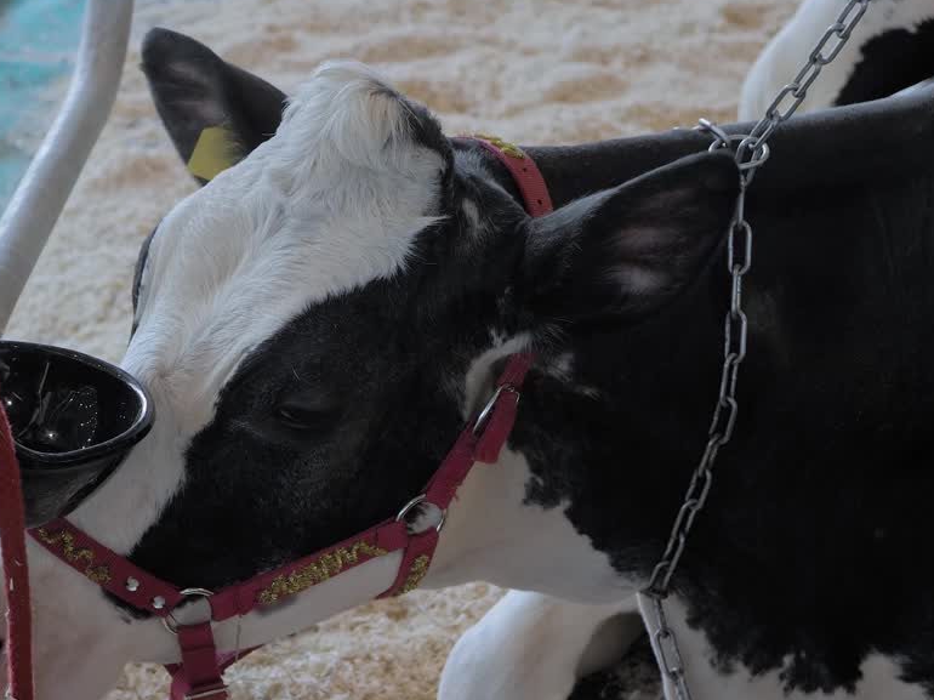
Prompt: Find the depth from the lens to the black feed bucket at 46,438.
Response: 145 cm.

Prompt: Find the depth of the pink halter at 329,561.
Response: 159 cm.

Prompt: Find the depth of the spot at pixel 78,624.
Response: 160 cm.

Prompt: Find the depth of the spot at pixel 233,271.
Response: 152 cm.

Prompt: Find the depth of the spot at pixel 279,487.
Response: 155 cm.

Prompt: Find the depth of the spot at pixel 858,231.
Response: 166 cm.

